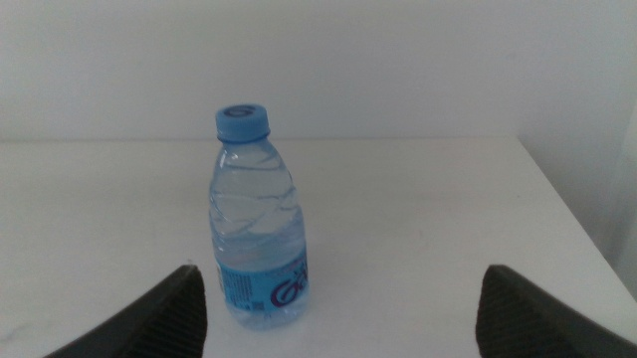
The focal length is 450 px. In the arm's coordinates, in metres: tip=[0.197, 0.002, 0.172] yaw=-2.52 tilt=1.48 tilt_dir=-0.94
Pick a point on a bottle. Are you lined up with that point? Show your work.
Bottle: at (257, 228)
Where the gripper would land if lowered vertically: below the picture
Gap right in the picture ≈ -0.048 m
Gap up in the picture ≈ 0.153 m
Picture right, in the arm's axes = (cos(yaw), sin(yaw)) = (cos(-2.52), sin(-2.52)) = (-0.813, -0.582)
Picture up, in the arm's axes = (-sin(yaw), cos(yaw)) = (0.582, -0.813)
Move = gap right · picture right + gap up · picture up = -0.048 · (-0.813, -0.582) + 0.153 · (0.582, -0.813) = (0.128, -0.096) m
New position = tip + move = (0.197, 0.002) + (0.128, -0.096) = (0.325, -0.094) m
Length of the move = √(0.128² + (-0.096)²) = 0.160 m
Lined up (within 0.02 m)? 0.160 ≥ 0.02, so no
